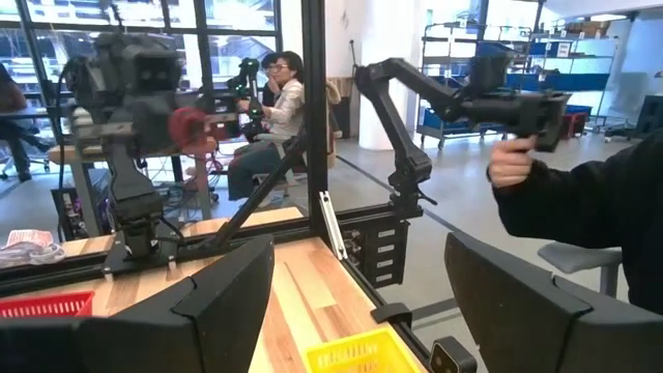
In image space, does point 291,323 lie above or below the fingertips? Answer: below
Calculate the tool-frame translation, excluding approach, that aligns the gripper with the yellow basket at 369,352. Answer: right 32 millimeters and down 271 millimeters
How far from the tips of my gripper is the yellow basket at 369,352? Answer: ~350 millimeters
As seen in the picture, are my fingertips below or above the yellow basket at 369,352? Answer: above
